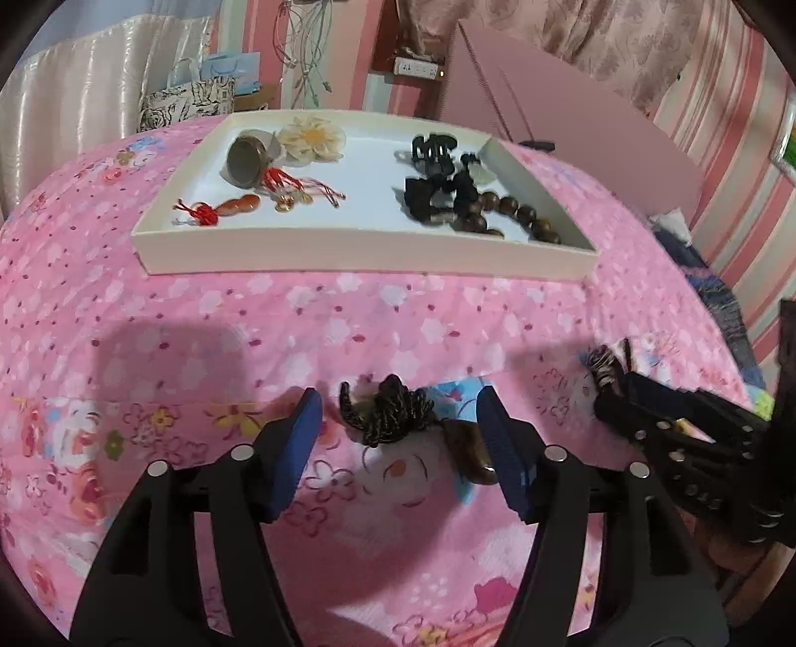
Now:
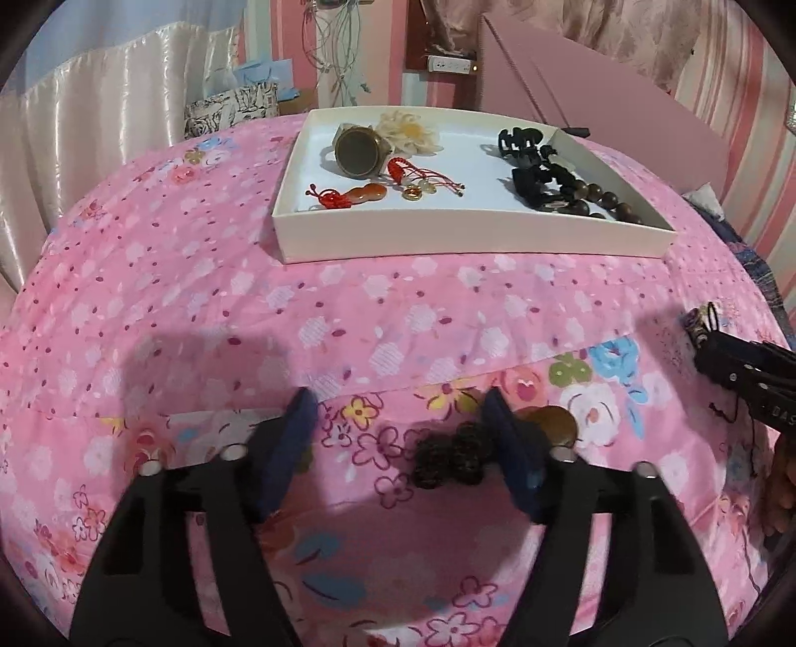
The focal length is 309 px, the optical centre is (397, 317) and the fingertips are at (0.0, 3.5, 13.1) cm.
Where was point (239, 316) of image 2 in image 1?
[104, 321]
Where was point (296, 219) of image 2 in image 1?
[151, 236]
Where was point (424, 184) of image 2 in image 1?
[299, 195]
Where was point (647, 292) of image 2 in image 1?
[539, 323]
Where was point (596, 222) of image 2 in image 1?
[480, 241]
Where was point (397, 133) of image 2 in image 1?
[298, 139]
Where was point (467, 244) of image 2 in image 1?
[318, 261]
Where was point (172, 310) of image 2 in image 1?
[66, 310]
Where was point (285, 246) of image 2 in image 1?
[144, 259]
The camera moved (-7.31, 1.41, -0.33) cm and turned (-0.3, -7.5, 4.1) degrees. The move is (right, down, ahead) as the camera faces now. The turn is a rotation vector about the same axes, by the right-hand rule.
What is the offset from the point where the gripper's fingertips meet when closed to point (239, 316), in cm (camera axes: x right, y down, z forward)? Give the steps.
Match in image 1: (104, 321)
Lens distortion: too large to triangulate
Depth by eye ≈ 14.3 cm
Right of the camera ≈ -8.1 cm
Down from the camera ≈ -0.1 cm
Offset = (right, down, depth) - fingertips = (-8.1, -0.1, 14.3) - (0.0, 3.5, 13.1) = (-8.1, -3.6, 1.2) cm
Would closing now pinch that exact spot? no
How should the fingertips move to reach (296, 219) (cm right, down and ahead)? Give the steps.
Match in image 1: (151, 236)
Lens distortion: too large to triangulate
Depth by eye ≈ 14.6 cm
Right of the camera ≈ -5.2 cm
Down from the camera ≈ -5.0 cm
Offset = (right, down, depth) - fingertips = (-5.2, -5.0, 14.6) - (0.0, 3.5, 13.1) = (-5.2, -8.5, 1.5) cm
Would closing now pinch that exact spot? no
